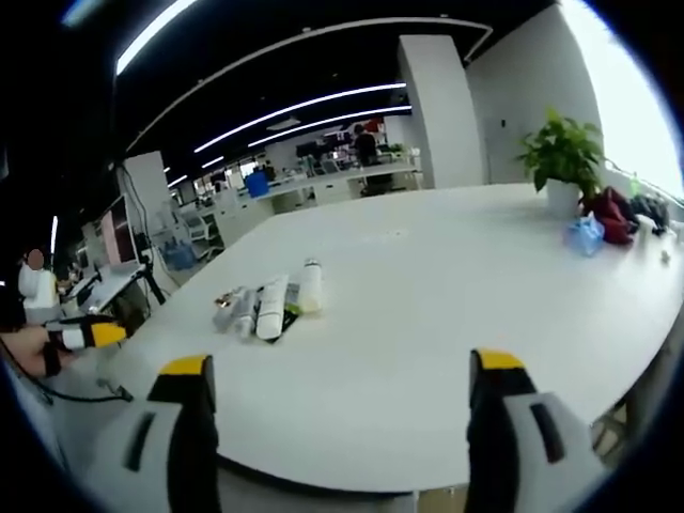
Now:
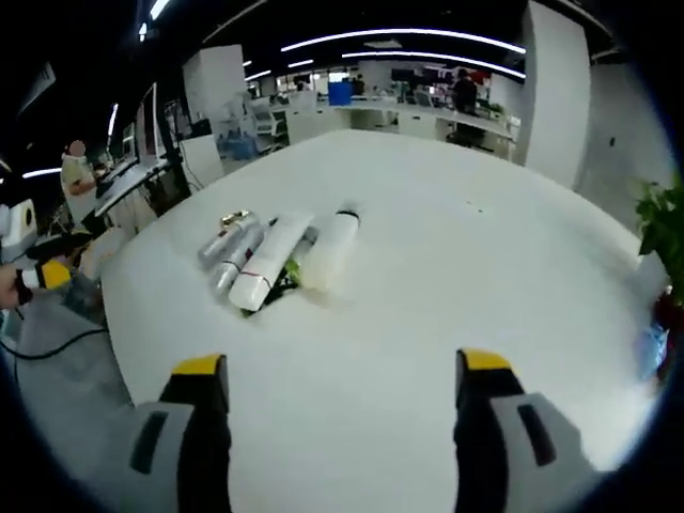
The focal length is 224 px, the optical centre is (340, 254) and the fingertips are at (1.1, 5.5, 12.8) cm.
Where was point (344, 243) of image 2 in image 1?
[318, 281]
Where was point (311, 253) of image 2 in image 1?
[300, 293]
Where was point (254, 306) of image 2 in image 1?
[278, 332]
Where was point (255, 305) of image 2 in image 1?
[278, 331]
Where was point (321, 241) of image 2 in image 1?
[303, 284]
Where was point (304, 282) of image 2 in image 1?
[303, 309]
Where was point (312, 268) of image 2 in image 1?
[305, 298]
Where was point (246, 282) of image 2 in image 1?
[267, 319]
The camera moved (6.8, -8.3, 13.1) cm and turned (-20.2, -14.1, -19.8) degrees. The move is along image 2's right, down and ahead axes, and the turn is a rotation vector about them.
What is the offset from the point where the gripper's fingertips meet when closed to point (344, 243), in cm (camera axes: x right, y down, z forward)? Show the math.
Same point in image 1: (318, 281)
Lens distortion: small
Without the rotation = (318, 281) rotated by (20.2, 14.1, 19.8) degrees = (379, 202)
Parallax in y = 202 − 243 = -41 px
Pixels from centre = 202 − 254 = -52 px
Depth = (focal length × move down − pixels from centre × move ahead) ÷ parallax = (224 × (-8.3) − (-52) × 13.1) ÷ (-41) = (-1859.2 − (-681.2)) ÷ (-41) = -1178 ÷ (-41) = 28.7 cm
Right of the camera = (x − centre x) × depth ÷ focal length = (344 − 340) × 28.7 ÷ 224 = 0.5 cm
Down from the camera = (y − centre y) × depth ÷ focal length = (243 − 254) × 28.7 ÷ 224 = -1.4 cm
Offset = (right, down, depth) − fingertips = (0.5, -1.4, 28.7) − (1.1, 5.5, 12.8) = (-0.6, -6.9, 15.9) cm
Between the fingers? no
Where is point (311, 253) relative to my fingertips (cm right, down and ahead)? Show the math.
Same point in image 1: (300, 293)
Lens distortion: small
Without the rotation = (300, 293) rotated by (20.2, 14.1, 19.8) degrees = (358, 208)
Parallax in x = 358 − 311 = 47 px
Pixels from centre = 358 − 340 = 18 px
Depth = (focal length × move right − pixels from centre × move ahead) ÷ parallax = (224 × 6.8 − 18 × 13.1) ÷ 47 = (1523.2 − 235.8) ÷ 47 = 1287.4 ÷ 47 = 27.4 cm
Right of the camera = (x − centre x) × depth ÷ focal length = (311 − 340) × 27.4 ÷ 224 = -3.5 cm
Down from the camera = (y − centre y) × depth ÷ focal length = (253 − 254) × 27.4 ÷ 224 = -0.1 cm
Offset = (right, down, depth) − fingertips = (-3.5, -0.1, 27.4) − (1.1, 5.5, 12.8) = (-4.6, -5.6, 14.6) cm
Between the fingers? no
